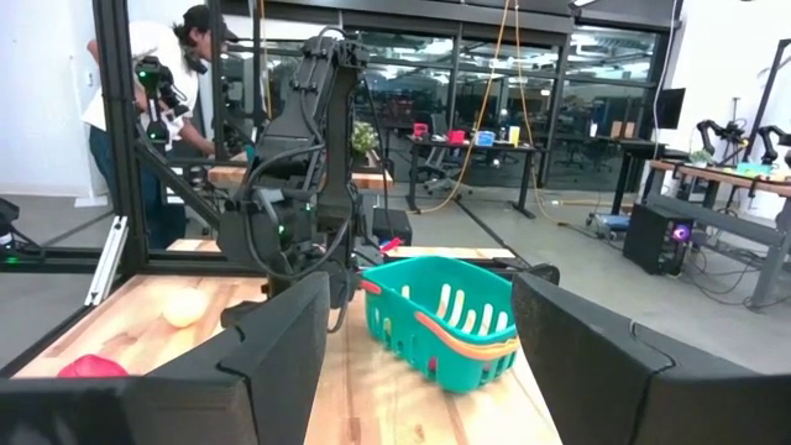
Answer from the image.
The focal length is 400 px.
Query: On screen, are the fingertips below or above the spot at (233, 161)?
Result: below
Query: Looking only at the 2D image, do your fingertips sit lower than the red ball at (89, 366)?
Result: no
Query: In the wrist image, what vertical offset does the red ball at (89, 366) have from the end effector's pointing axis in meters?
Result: down: 0.215
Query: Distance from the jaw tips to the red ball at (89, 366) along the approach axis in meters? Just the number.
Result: 0.217
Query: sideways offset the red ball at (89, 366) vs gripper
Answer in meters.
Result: left: 0.312
